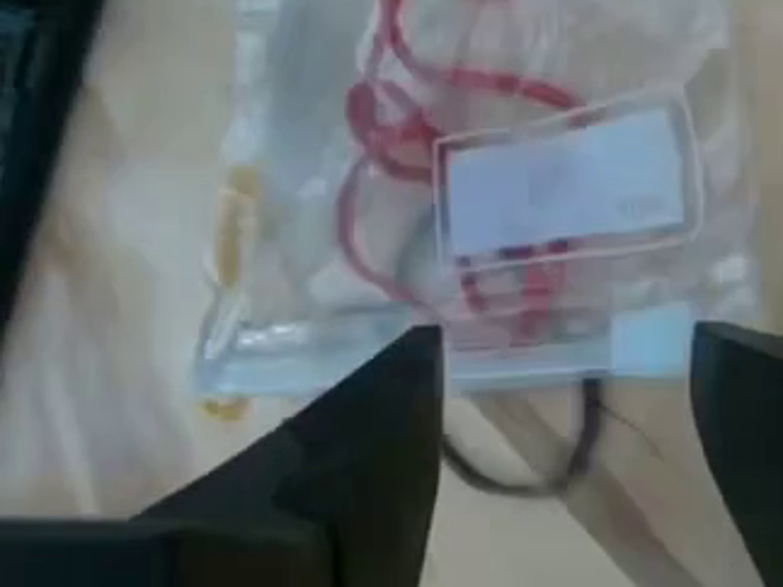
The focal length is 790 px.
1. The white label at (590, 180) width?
approx. 0.021 m
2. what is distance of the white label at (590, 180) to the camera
approx. 0.143 m
